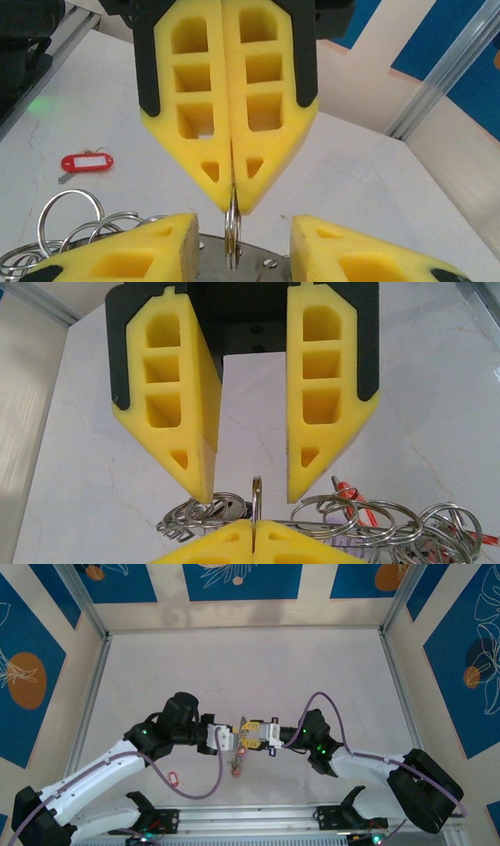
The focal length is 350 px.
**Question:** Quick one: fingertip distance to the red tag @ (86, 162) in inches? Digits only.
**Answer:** 11.5

